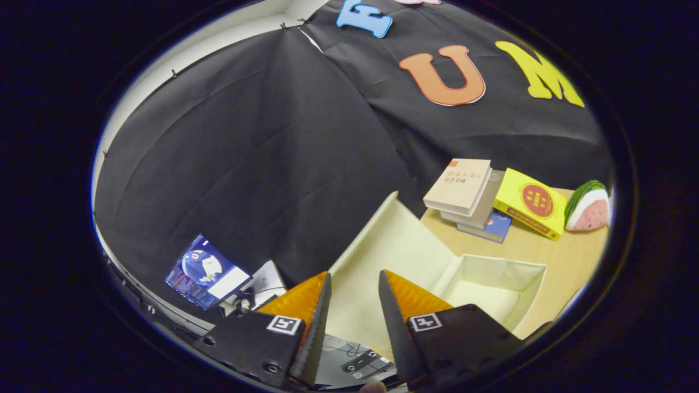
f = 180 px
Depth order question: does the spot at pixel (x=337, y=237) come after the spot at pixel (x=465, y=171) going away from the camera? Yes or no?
yes
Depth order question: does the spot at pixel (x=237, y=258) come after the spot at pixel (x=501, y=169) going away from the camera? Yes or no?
yes
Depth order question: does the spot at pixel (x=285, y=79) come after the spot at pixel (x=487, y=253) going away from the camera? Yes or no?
yes
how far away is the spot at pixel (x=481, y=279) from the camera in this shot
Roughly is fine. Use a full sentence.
The range from the camera to the spot at pixel (x=481, y=279) is 11 inches.
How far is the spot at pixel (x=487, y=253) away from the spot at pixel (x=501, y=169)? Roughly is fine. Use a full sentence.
The spot at pixel (x=487, y=253) and the spot at pixel (x=501, y=169) sit about 18 inches from each other.
